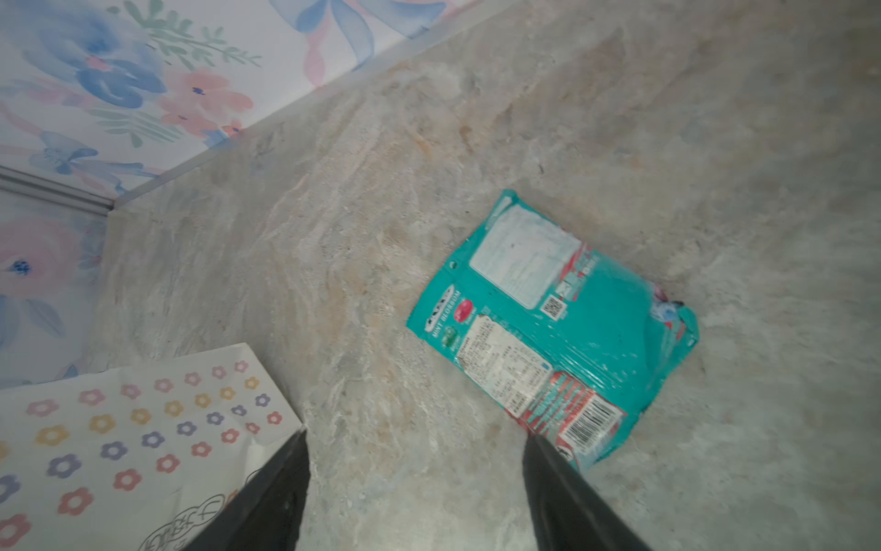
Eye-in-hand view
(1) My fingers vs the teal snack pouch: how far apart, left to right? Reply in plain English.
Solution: Around 9.9 cm to the right.
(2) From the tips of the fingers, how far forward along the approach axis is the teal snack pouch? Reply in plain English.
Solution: The teal snack pouch: 10.6 cm.
